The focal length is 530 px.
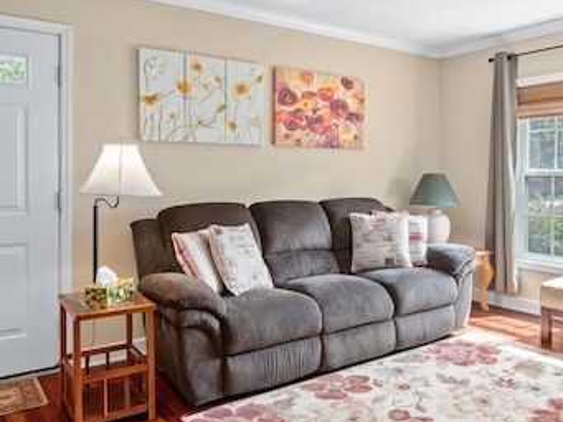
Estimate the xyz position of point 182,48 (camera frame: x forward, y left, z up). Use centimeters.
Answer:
(371, 68, 113)

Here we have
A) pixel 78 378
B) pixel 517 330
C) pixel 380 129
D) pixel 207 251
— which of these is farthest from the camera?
pixel 380 129

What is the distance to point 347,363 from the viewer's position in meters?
3.22

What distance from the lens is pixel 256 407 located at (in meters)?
2.74

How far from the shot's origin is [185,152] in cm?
375

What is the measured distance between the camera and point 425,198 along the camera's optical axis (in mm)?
4571

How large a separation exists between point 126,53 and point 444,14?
7.81 ft

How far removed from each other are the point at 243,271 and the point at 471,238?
8.64ft

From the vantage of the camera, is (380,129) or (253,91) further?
(380,129)

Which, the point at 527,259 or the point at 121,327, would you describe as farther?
the point at 527,259

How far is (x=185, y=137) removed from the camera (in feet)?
12.2

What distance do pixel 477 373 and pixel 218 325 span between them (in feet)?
5.11

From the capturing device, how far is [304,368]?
3.03 m

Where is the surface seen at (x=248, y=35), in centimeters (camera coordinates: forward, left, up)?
(397, 24, 133)

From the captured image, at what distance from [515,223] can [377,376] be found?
7.20 ft

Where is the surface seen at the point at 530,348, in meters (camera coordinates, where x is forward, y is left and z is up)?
(3.47, -1.69, -0.93)

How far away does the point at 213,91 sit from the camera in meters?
3.82

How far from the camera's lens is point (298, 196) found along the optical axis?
4301mm

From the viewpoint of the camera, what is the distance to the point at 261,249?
365 cm

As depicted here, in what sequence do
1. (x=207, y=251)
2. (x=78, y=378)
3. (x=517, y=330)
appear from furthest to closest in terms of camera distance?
(x=517, y=330), (x=207, y=251), (x=78, y=378)

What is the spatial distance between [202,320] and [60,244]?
119 cm

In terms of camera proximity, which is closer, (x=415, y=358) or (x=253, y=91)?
(x=415, y=358)

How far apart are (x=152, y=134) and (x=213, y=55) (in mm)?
750
